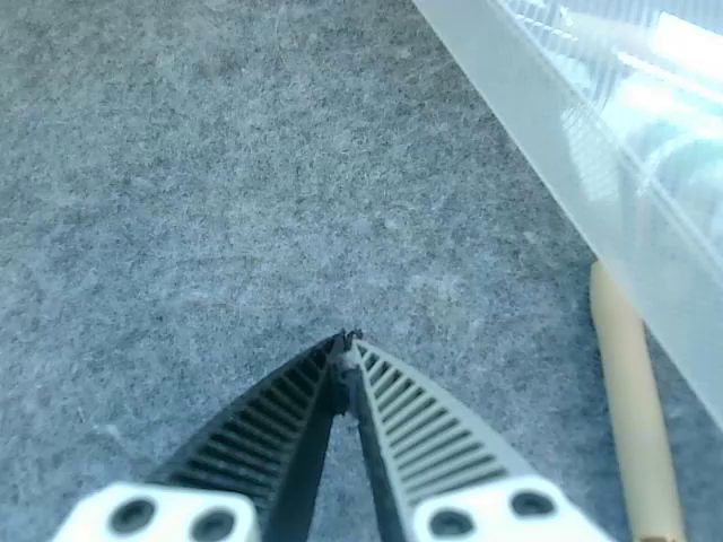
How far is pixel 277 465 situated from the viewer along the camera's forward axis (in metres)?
0.087

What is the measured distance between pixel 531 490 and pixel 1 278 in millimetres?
184

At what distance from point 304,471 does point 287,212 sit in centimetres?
8.6

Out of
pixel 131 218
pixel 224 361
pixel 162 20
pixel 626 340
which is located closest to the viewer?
pixel 626 340

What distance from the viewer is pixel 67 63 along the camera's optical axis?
199 millimetres

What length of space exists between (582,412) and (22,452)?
0.164 metres

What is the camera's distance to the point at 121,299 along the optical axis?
0.164 m

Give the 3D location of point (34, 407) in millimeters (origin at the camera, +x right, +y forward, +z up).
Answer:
(-103, 161, -43)

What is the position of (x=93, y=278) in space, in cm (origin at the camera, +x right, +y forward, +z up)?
(-8.8, 16.9, -0.2)

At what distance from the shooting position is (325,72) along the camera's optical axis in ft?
0.562

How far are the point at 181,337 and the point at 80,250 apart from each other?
0.168 ft

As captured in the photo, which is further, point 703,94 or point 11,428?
point 11,428

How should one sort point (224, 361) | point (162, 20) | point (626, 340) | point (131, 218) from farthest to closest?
1. point (162, 20)
2. point (131, 218)
3. point (224, 361)
4. point (626, 340)

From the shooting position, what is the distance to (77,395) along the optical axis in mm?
158

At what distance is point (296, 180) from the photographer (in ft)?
0.534

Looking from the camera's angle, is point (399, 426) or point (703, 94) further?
point (703, 94)

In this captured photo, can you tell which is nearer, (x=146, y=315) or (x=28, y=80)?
(x=146, y=315)

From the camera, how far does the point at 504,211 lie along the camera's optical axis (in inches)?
5.70

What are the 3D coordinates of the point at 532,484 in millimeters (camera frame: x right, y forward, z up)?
(25, 75, -31)

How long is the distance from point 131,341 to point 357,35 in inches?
4.88

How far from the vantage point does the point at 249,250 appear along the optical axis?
159 millimetres

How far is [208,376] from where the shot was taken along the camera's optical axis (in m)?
0.151

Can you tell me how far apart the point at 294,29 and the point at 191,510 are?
160mm
